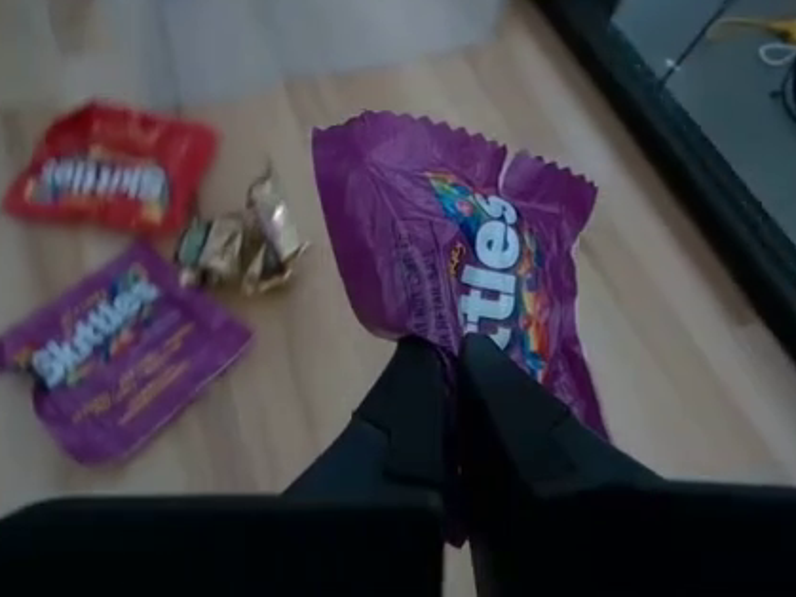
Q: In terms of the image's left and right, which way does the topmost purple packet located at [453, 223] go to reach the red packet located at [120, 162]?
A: left
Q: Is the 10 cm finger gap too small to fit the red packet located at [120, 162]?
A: no
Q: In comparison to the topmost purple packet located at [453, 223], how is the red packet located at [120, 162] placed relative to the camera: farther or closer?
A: farther
